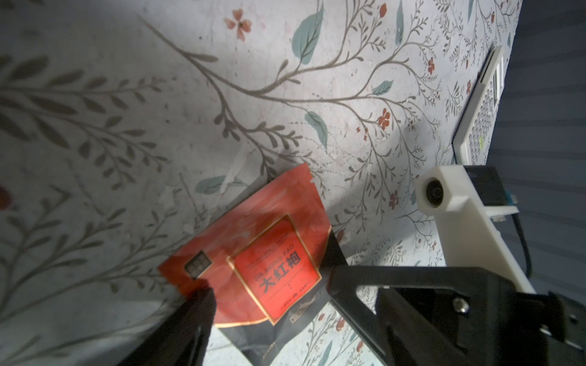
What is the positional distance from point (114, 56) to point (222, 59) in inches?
1.37

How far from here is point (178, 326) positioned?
2.76 inches

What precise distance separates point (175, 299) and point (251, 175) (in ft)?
0.197

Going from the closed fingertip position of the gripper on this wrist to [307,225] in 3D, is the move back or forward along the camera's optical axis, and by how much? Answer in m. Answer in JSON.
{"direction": "forward", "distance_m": 0.029}

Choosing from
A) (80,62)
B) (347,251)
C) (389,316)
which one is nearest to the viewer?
(80,62)

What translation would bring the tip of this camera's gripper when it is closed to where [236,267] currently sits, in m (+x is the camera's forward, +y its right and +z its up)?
(0.007, -0.028, 0.011)

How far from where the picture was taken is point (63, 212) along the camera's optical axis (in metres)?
0.063

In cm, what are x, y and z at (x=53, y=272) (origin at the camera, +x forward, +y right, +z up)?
(6.4, -7.5, -2.6)

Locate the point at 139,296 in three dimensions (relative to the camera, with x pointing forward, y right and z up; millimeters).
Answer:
(80, -60, -41)

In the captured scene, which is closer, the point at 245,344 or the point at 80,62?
the point at 80,62

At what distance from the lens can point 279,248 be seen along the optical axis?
0.115 m

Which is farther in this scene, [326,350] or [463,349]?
[326,350]

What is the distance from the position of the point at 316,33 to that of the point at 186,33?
0.066 m

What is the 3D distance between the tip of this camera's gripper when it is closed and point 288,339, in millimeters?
61

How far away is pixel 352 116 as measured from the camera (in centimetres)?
14.0

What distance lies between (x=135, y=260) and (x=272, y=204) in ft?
0.197

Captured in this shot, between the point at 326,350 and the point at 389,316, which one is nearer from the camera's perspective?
the point at 389,316

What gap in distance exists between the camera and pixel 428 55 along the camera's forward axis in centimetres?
19.2

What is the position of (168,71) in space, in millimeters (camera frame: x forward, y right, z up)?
(73, -44, 37)

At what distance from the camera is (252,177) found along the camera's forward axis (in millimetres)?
101

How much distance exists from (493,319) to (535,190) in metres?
0.489

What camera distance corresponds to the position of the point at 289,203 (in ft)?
0.377

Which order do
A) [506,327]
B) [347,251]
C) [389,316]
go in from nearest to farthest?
1. [389,316]
2. [506,327]
3. [347,251]

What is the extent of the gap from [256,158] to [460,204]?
157mm

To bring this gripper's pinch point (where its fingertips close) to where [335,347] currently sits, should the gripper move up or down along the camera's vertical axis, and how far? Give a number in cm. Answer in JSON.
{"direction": "down", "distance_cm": 8.3}

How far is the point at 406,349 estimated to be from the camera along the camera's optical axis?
7.6 centimetres

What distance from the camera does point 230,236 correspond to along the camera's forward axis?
9.9 centimetres
